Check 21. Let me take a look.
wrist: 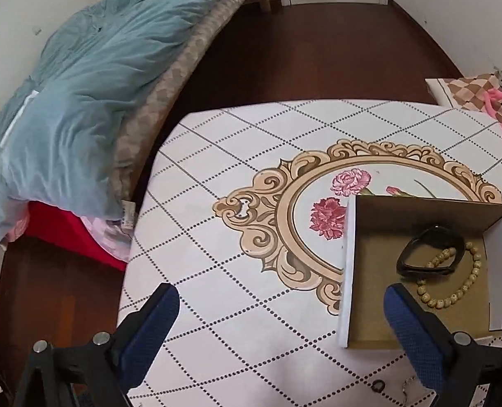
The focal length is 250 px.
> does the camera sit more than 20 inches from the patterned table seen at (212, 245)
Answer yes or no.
no
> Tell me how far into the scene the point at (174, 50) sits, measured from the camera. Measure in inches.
21.1
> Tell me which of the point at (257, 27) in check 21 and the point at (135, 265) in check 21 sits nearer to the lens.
point at (135, 265) in check 21
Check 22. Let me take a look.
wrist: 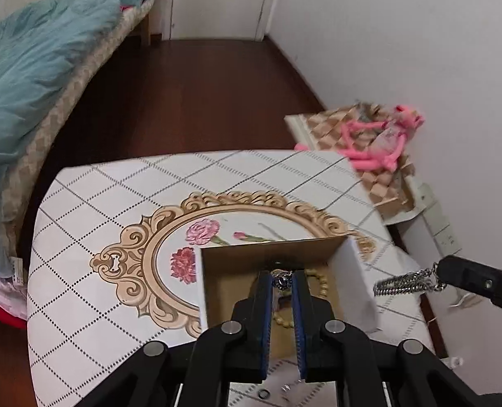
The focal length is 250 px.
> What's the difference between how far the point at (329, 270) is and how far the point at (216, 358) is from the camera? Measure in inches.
10.0
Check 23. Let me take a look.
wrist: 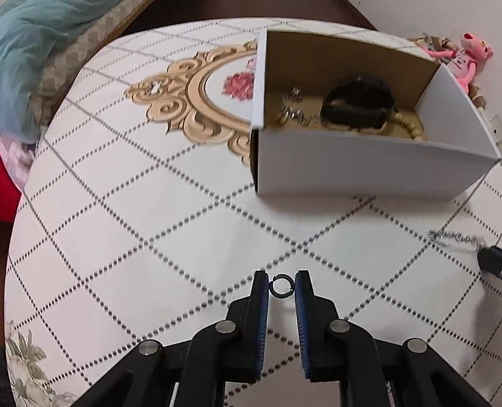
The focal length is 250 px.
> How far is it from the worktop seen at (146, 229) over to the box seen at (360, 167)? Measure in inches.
5.9
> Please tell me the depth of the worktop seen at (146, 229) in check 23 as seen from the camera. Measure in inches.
6.7
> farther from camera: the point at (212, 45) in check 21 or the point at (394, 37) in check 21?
point at (212, 45) in check 21
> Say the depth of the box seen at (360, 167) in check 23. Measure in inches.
5.6
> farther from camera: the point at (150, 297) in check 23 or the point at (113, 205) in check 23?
point at (113, 205) in check 23
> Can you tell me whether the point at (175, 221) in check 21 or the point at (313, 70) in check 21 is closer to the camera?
point at (175, 221) in check 21
